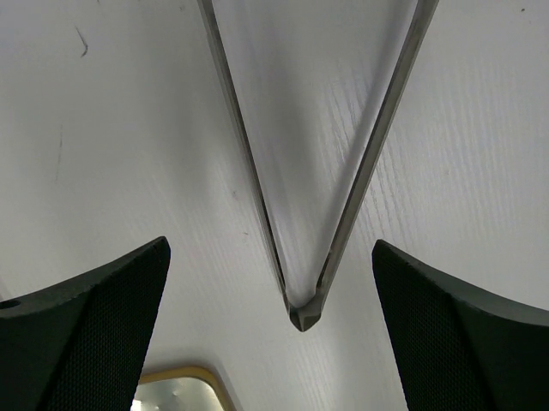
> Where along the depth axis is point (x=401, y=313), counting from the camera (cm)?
11.8 centimetres
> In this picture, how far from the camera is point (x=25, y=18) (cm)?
17.9 centimetres
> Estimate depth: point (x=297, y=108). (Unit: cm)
19.7 centimetres
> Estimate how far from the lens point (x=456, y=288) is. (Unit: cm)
9.3 centimetres
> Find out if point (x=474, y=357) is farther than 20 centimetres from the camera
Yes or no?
No
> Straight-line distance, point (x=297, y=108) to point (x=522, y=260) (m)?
0.191 metres
